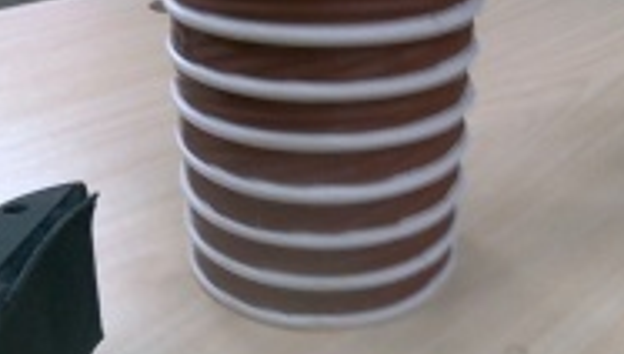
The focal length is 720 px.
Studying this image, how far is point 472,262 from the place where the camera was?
0.23m

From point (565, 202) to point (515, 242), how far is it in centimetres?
3.7

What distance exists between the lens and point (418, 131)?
18.2 cm

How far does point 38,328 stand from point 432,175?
0.13 metres

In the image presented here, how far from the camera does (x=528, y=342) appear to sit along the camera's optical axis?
19.9 cm

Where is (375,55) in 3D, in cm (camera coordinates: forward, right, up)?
(16.9, 1.5, 2.8)

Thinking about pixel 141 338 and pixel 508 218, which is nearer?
pixel 141 338

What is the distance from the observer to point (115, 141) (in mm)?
316

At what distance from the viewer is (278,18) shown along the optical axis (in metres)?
0.17

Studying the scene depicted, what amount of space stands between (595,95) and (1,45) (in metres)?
0.34

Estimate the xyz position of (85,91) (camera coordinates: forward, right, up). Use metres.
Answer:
(0.368, -0.116, 0.044)

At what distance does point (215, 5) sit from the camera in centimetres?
17.1

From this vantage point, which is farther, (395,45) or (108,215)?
(108,215)

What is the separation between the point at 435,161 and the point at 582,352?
0.213 ft

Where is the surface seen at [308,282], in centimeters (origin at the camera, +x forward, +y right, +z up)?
(19.5, -0.1, -2.8)

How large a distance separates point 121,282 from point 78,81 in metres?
0.19

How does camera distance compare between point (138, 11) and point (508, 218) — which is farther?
point (138, 11)

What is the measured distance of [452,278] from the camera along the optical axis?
0.22m

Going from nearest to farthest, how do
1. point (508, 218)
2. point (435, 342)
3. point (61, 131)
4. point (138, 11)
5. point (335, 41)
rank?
point (335, 41) → point (435, 342) → point (508, 218) → point (61, 131) → point (138, 11)

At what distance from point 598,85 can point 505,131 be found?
85 mm

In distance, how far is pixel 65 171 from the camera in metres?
0.29

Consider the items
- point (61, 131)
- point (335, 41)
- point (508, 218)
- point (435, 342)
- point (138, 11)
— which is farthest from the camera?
point (138, 11)

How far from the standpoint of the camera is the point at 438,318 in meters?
0.21
